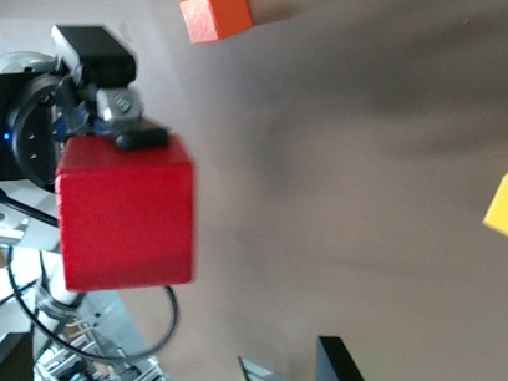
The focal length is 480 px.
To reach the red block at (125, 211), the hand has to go left.
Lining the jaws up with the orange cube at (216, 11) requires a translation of 1.9 centimeters right and 18.1 centimeters up.
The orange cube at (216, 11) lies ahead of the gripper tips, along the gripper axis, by 34.3 centimeters.
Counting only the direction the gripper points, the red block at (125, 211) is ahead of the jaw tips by 6.5 centimeters.
